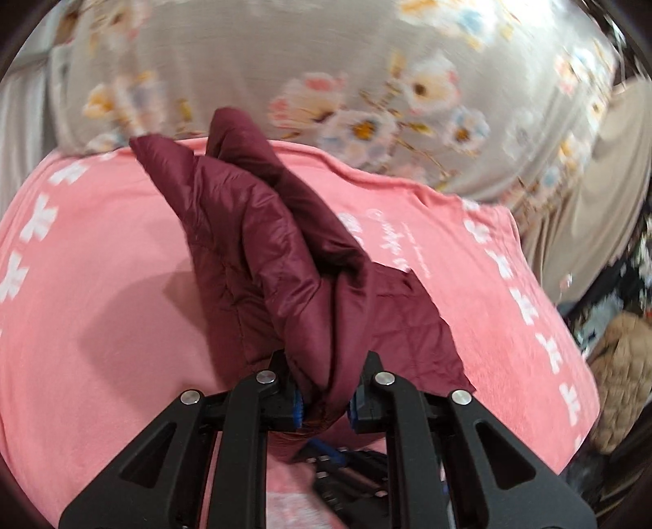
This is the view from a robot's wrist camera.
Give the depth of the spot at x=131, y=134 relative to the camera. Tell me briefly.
45.1cm from the camera.
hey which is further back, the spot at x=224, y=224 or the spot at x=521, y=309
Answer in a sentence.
That would be the spot at x=521, y=309.
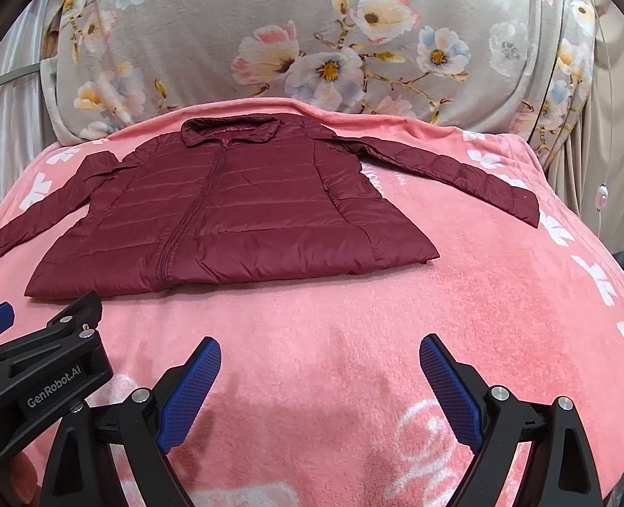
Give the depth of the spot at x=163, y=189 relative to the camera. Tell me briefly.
36.7cm from the camera.
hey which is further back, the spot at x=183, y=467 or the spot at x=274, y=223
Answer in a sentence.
That would be the spot at x=274, y=223.
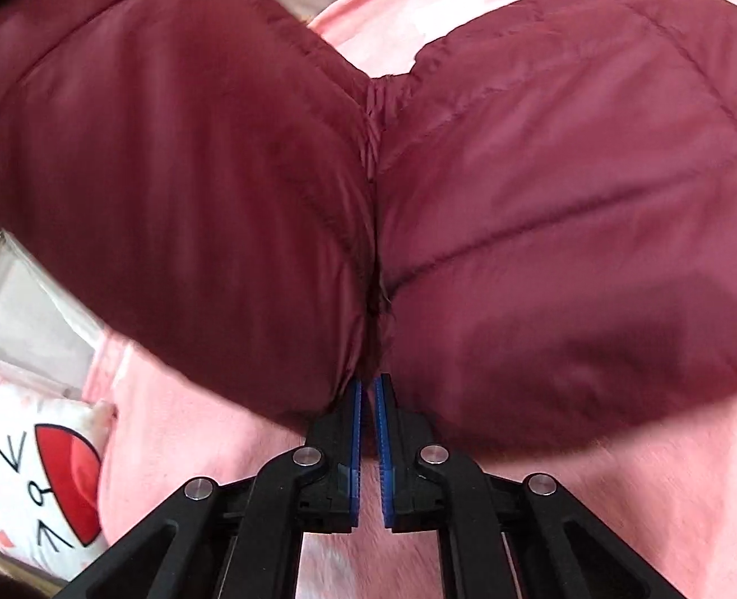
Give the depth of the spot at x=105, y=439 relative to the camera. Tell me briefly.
36.4cm from the camera.
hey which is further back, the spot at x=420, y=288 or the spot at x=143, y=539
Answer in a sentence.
That would be the spot at x=420, y=288.
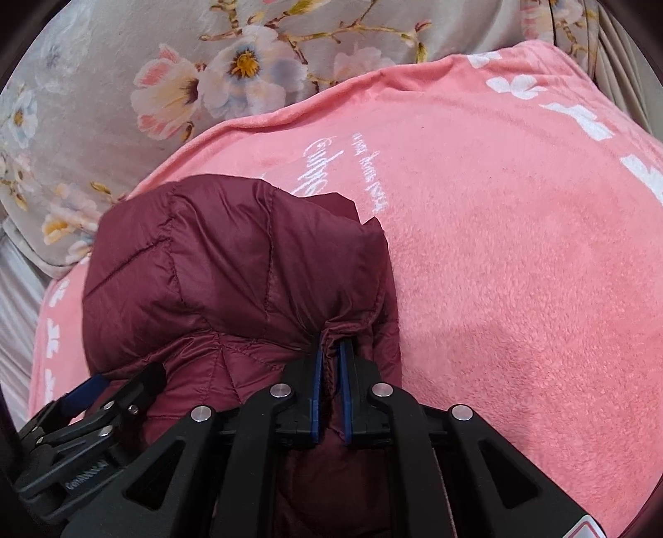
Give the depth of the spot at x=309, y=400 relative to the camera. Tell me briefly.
7.6cm from the camera.
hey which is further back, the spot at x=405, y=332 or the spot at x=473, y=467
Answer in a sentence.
That would be the spot at x=405, y=332.
